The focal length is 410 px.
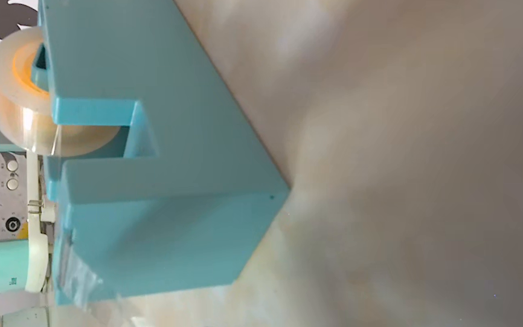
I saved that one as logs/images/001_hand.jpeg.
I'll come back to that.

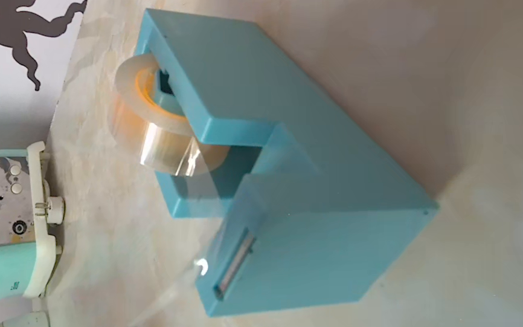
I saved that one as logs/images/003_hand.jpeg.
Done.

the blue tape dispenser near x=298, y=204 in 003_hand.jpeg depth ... 12.0 cm
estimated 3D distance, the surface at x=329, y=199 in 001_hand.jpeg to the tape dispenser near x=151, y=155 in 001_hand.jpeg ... 4.4 cm
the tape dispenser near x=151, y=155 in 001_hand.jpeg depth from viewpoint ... 10.7 cm
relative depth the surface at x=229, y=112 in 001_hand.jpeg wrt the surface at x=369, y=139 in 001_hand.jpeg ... 3.2 cm
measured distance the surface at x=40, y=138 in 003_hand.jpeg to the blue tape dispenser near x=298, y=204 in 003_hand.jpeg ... 70.4 cm
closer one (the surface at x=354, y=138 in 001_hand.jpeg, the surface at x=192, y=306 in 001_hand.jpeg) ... the surface at x=354, y=138 in 001_hand.jpeg
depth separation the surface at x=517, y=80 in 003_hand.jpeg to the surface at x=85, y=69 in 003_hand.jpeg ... 30.6 cm
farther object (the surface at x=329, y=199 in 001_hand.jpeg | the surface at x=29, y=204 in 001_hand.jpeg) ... the surface at x=29, y=204 in 001_hand.jpeg
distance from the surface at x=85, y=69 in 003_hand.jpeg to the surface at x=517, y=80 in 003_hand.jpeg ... 41.2 cm
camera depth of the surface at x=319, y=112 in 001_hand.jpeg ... 10.7 cm
